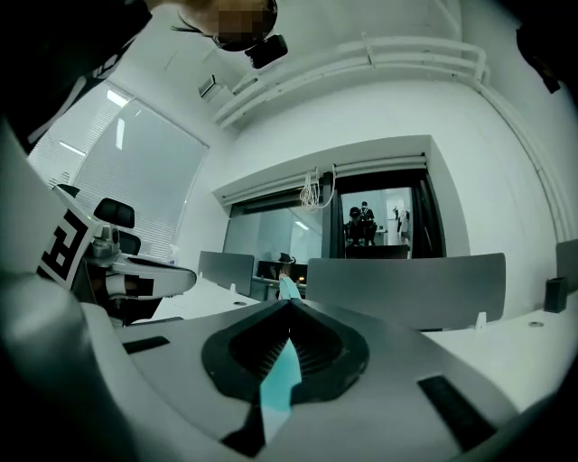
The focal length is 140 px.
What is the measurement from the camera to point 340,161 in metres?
0.932

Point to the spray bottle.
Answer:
(285,288)

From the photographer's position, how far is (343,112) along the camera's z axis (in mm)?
886

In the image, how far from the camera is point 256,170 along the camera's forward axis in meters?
1.173

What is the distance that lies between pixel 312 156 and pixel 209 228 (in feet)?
4.628

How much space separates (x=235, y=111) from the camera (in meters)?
1.407

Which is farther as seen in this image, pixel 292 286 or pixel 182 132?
pixel 182 132

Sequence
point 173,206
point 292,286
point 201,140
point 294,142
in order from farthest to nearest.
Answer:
point 201,140
point 173,206
point 294,142
point 292,286

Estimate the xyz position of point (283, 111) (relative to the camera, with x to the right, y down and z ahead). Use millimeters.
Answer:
(-76, -1506, 1359)

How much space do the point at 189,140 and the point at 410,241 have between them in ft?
8.615

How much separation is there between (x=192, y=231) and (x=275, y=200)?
3.417 feet

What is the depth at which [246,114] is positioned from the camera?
1687 mm

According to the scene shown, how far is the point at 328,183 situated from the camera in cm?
104.2

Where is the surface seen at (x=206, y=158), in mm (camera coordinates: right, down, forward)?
(-1059, -954, 1460)

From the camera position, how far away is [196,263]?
138.7 centimetres

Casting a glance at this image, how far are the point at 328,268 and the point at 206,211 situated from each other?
1.583m

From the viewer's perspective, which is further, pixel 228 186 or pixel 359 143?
pixel 228 186

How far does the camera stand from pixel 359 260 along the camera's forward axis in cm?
45.2
